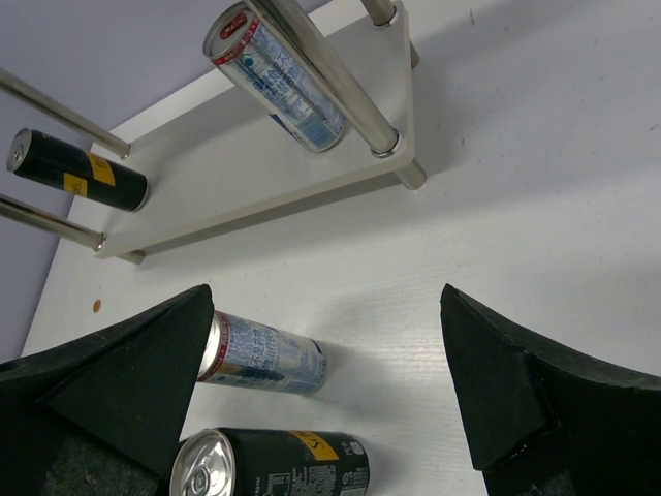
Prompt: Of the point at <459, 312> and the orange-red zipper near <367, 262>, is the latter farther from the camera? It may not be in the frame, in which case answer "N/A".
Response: N/A

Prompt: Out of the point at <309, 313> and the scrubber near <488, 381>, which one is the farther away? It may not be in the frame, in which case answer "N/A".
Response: N/A

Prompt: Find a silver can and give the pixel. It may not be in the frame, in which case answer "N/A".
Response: <263, 354>

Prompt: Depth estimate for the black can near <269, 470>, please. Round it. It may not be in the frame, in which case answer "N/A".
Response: The black can near <269, 470> sits about 23cm away.

